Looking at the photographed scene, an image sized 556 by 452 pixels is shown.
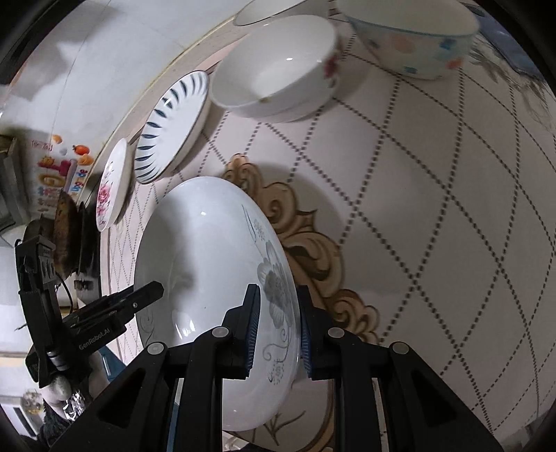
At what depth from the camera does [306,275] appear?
5.93 inches

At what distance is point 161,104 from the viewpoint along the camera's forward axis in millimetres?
262

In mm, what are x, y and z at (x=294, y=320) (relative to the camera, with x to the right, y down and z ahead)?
(8, 39, 93)

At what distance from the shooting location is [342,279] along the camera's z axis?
138 mm

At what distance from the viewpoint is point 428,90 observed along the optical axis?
0.109 meters

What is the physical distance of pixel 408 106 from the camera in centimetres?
11.9

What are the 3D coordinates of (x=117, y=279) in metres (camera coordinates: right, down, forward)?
(-0.321, 0.087, 0.338)

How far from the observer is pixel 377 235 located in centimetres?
12.9

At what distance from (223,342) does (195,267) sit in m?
0.109

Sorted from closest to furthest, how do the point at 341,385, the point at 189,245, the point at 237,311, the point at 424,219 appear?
the point at 341,385
the point at 237,311
the point at 424,219
the point at 189,245

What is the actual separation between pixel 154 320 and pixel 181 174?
0.174 metres

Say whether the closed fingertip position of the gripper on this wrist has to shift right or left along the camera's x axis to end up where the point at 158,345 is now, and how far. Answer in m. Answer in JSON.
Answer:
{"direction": "left", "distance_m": 0.045}

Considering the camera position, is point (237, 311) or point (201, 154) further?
point (201, 154)

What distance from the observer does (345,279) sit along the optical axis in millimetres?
137

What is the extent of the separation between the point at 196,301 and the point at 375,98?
22.6 centimetres

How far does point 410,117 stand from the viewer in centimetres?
11.9

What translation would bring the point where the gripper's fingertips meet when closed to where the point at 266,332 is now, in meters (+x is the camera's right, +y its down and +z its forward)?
(-0.009, 0.026, 0.000)

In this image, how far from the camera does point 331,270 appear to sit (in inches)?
5.60

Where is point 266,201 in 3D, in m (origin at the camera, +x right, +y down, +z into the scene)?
(-0.009, -0.029, 0.174)

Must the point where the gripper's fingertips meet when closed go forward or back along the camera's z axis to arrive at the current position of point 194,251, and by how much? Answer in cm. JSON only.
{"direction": "forward", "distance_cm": 3.6}

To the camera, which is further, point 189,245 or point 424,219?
point 189,245

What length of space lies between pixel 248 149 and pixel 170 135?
176 millimetres

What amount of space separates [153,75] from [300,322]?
44.5cm

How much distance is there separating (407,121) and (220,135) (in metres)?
0.186

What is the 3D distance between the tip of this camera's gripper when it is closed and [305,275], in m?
0.030

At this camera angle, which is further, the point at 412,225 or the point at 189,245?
the point at 189,245

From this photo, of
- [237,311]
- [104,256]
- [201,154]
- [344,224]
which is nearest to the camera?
[237,311]
